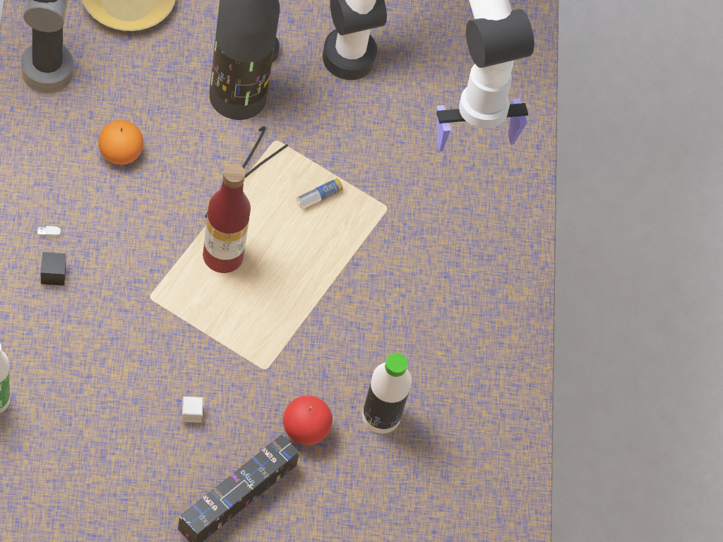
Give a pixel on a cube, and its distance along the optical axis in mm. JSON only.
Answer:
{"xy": [192, 409], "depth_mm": 3238}

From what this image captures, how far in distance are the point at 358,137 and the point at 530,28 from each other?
0.64 metres

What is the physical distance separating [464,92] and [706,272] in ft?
4.89

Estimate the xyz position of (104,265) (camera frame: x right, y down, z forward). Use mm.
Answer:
(-374, -8, 3364)

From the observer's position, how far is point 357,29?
3468 millimetres

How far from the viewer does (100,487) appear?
3.19 meters

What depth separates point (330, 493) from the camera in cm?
323.0

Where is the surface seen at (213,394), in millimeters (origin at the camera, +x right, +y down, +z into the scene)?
(-210, 176, 3284)

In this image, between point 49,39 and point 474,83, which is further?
point 49,39

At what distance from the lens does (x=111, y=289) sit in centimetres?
334.6

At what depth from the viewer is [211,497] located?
10.354ft

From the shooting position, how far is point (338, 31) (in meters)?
3.48

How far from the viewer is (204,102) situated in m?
3.52

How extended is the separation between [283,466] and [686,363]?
4.388 ft

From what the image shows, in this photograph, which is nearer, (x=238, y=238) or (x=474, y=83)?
(x=474, y=83)

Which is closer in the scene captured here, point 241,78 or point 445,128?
point 445,128

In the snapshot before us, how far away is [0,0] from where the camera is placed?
14.896ft

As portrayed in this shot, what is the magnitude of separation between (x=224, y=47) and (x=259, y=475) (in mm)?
638
